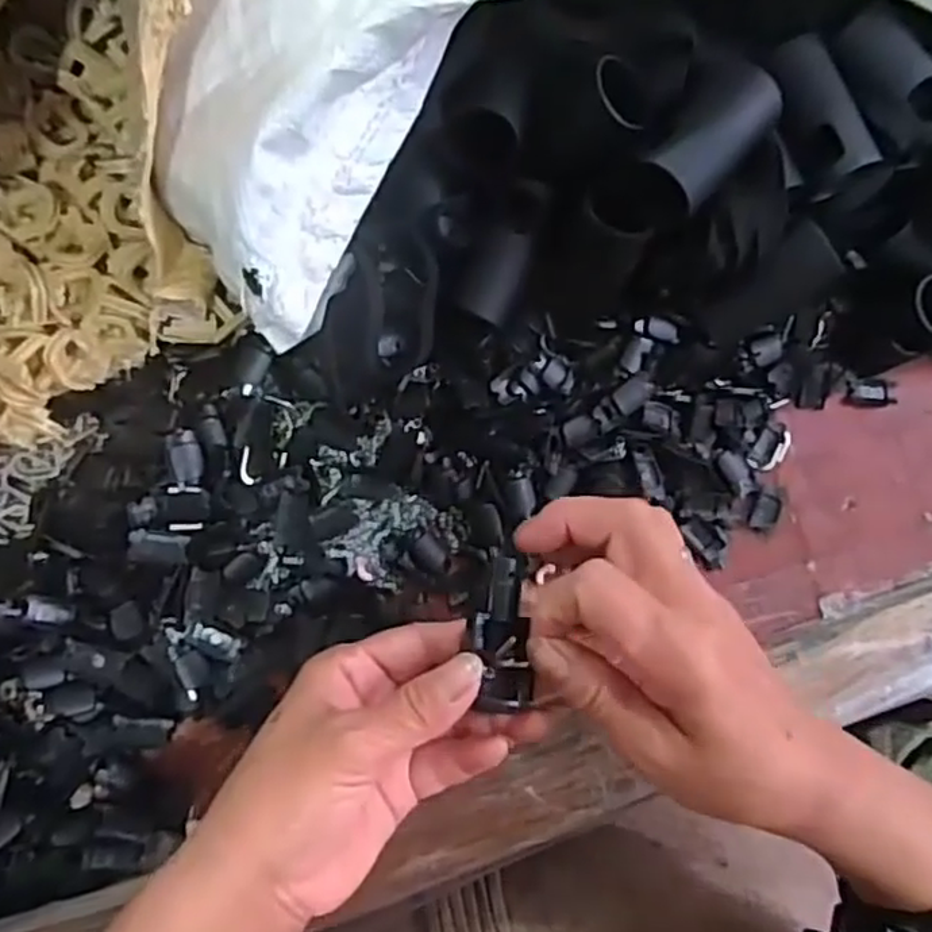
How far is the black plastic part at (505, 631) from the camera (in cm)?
29.0
